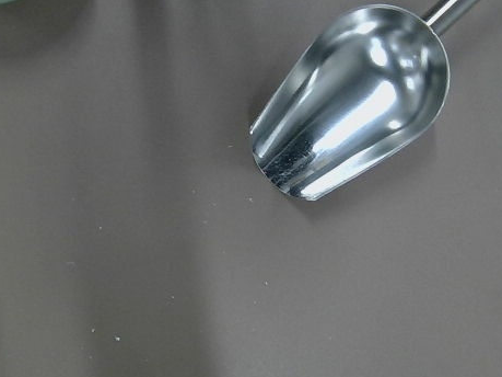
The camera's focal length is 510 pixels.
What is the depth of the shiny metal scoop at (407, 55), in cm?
33.6
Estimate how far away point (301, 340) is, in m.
0.37
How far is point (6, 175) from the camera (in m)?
0.38
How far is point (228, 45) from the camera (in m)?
0.38
